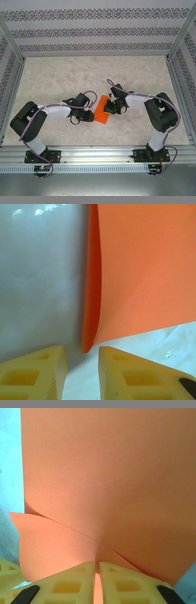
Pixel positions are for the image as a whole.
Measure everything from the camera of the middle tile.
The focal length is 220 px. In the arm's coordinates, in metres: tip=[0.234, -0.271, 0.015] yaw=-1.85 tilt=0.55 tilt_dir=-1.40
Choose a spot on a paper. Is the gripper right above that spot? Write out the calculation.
Paper: pixel (159, 253)
Where the gripper would land: (74, 349)
Gap right in the image ≈ 0.046 m
Gap up in the image ≈ 0.042 m
Image right, in the arm's axes = (cos(yaw), sin(yaw)) = (cos(-1.85), sin(-1.85)) = (-0.276, -0.961)
Image up, in the arm's axes = (-sin(yaw), cos(yaw)) = (0.961, -0.276)
Move = gap right · image right + gap up · image up = 0.046 · (-0.276, -0.961) + 0.042 · (0.961, -0.276) = (0.028, -0.056) m
Goal = tip + move = (0.234, -0.271) + (0.028, -0.056) = (0.262, -0.327) m
Length of the move = √(0.028² + (-0.056)²) = 0.063 m
Lined up (within 0.02 m)? 0.063 ≥ 0.02, so no
